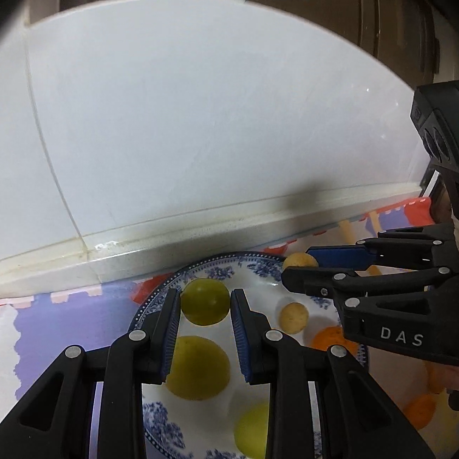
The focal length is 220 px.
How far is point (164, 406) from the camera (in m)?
0.126
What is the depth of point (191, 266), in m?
0.215
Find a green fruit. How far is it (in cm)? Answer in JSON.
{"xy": [205, 301], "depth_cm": 11.5}
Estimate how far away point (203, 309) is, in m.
0.114
